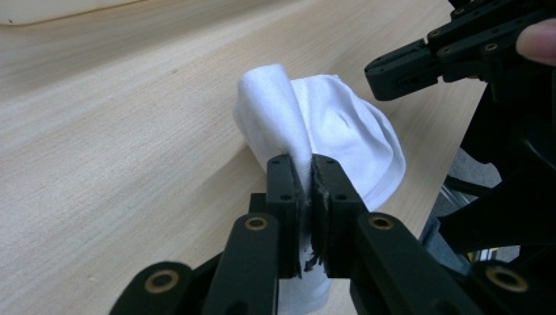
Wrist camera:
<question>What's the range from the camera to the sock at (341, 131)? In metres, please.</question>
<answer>Around 0.168 metres.</answer>
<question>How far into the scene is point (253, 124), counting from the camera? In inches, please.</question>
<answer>Depth: 4.2 inches.</answer>
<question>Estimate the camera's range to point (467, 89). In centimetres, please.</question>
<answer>Depth: 33.0 centimetres.</answer>
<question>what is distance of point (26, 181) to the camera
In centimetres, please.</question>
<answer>Roughly 11.3 centimetres.</answer>
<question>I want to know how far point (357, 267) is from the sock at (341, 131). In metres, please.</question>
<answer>Around 0.106 metres.</answer>
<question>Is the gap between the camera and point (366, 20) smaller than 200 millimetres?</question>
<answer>No.</answer>
